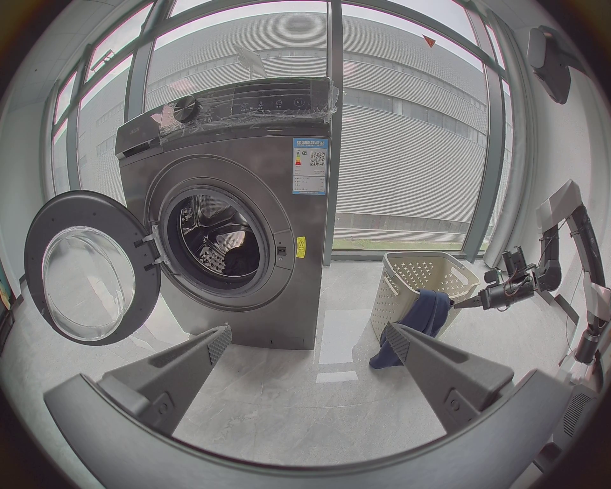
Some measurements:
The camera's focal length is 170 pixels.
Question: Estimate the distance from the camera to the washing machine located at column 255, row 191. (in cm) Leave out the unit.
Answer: 33.4

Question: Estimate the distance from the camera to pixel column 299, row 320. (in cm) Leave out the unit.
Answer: 50.5

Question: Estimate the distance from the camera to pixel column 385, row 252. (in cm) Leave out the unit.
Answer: 126.5

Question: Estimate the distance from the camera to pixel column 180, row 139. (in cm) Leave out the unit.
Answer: 26.7

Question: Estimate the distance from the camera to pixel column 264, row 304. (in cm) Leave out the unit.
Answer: 47.6

